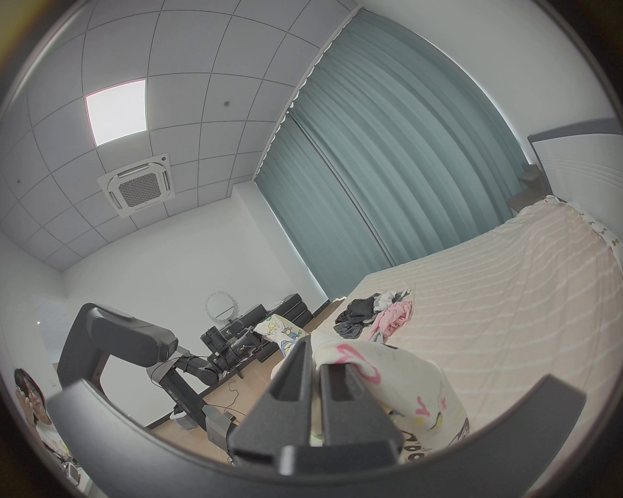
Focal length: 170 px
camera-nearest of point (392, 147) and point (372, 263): Point (392, 147).
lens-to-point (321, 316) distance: 2.81 meters.
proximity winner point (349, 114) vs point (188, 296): Point (349, 114).
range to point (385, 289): 1.32 meters.
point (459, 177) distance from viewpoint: 1.09 meters.
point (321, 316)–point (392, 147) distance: 2.67 meters.
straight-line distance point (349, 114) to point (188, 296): 3.38 meters.
